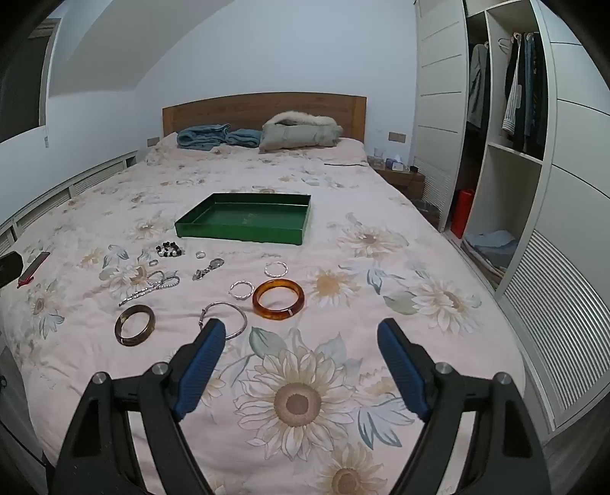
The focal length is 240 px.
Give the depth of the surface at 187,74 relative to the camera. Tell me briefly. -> About 147 centimetres from the camera.
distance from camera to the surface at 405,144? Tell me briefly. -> The surface at 405,144 sits about 183 centimetres away.
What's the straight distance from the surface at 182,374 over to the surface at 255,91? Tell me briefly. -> Approximately 215 centimetres.
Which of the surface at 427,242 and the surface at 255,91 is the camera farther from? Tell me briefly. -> The surface at 255,91, by depth.
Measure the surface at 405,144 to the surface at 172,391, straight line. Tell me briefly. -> Roughly 230 centimetres in a straight line.
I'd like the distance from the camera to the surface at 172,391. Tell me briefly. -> 6 centimetres from the camera.
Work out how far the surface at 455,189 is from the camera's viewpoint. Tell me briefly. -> Depth: 128 centimetres.
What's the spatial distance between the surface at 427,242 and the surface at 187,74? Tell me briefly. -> Close to 236 centimetres.
